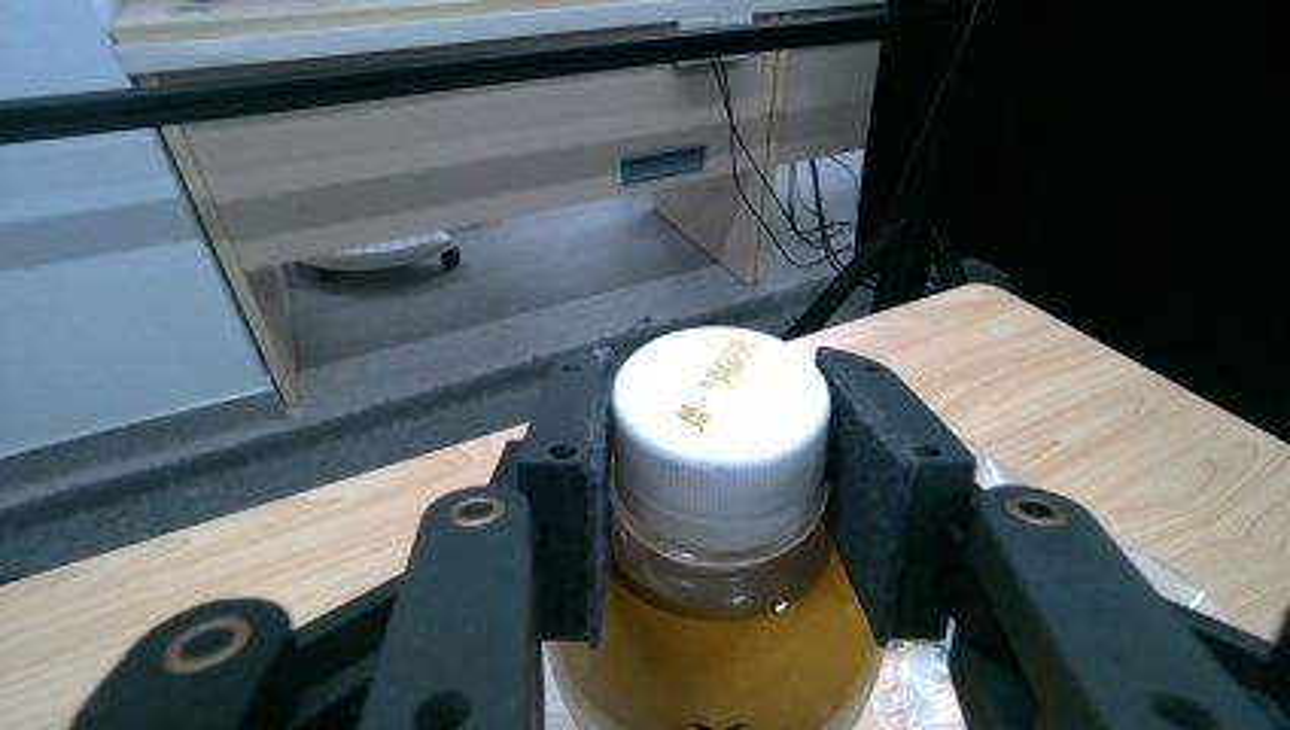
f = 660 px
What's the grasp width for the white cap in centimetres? Close to 2.7 cm.
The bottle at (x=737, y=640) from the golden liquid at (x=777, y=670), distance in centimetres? I'd say 0.7 cm.
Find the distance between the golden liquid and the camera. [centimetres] Roughly 8.4 cm from the viewpoint.
